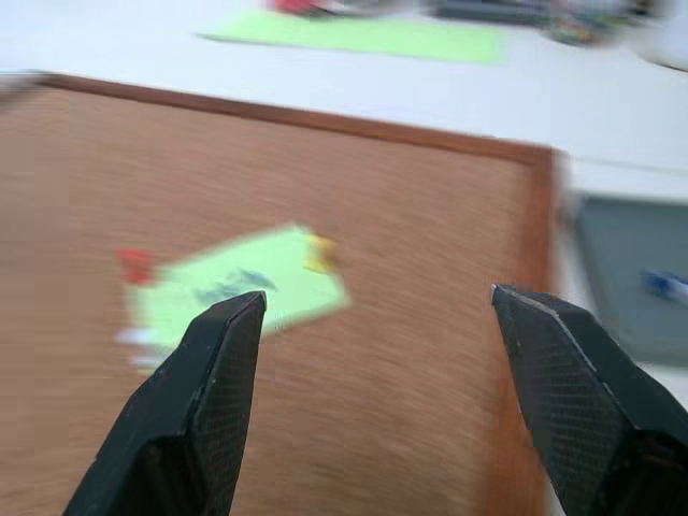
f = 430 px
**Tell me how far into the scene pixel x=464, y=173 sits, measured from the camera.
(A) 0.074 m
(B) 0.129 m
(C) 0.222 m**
(C) 0.222 m

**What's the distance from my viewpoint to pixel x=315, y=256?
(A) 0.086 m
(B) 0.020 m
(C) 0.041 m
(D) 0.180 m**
(D) 0.180 m

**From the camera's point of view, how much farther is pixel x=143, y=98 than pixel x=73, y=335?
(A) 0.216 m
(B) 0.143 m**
(B) 0.143 m

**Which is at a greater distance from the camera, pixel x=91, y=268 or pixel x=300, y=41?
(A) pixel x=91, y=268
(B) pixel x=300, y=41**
(B) pixel x=300, y=41

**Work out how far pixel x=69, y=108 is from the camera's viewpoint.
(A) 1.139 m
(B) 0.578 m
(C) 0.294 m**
(C) 0.294 m

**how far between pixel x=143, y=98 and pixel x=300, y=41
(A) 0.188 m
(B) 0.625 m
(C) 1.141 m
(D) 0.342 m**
(A) 0.188 m

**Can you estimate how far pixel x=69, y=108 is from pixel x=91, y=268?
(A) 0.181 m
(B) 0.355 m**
(A) 0.181 m

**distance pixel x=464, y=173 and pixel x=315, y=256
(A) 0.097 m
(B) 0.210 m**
(A) 0.097 m

